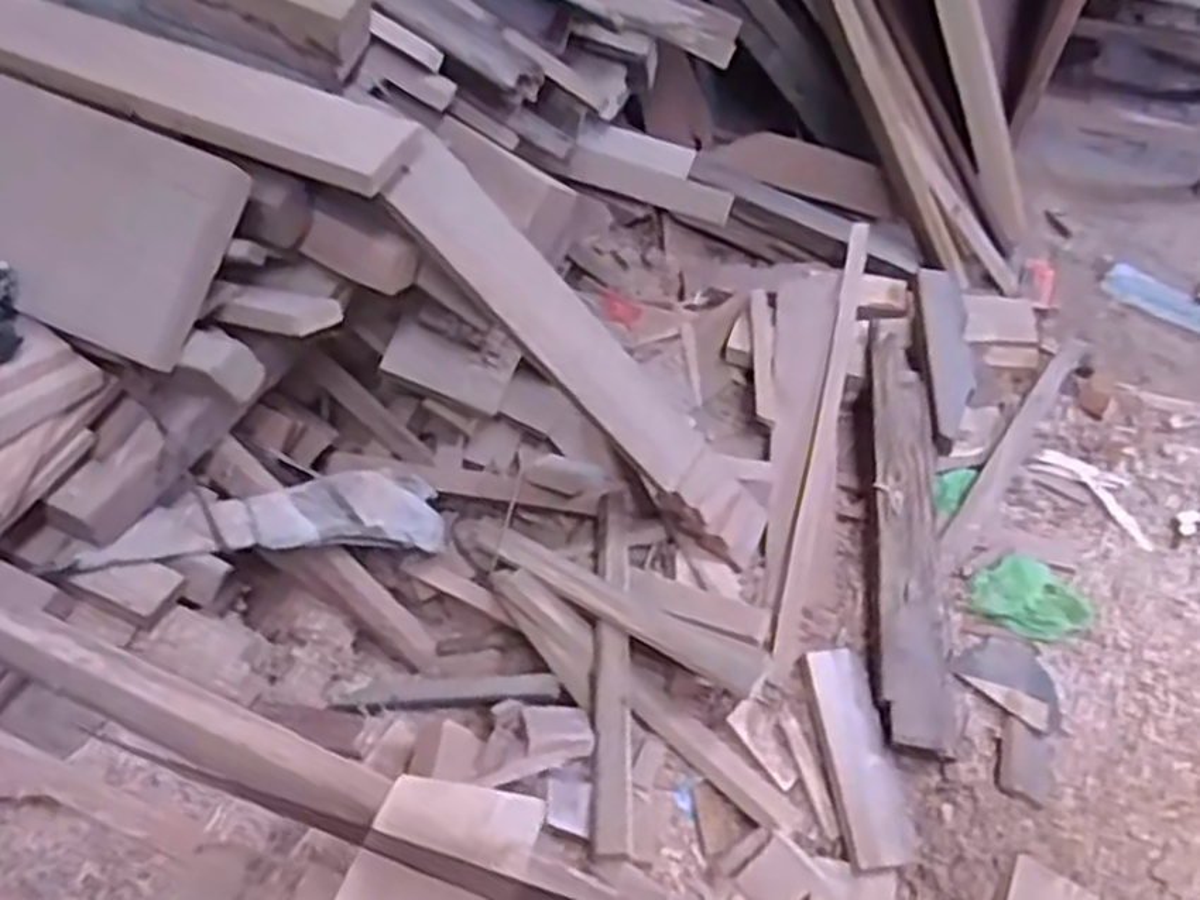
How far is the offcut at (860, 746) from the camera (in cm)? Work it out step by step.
Edge pixels: (833, 648), (889, 868)
True size: about 26.6 cm
Size in pixels = sqrt((889 - 833)^2 + (868 - 648)^2) = 227 px
Focal length: about 960 px
Depth = focal length * true size / size in pixels = 960 * 26.6 / 227 = 112.5 cm
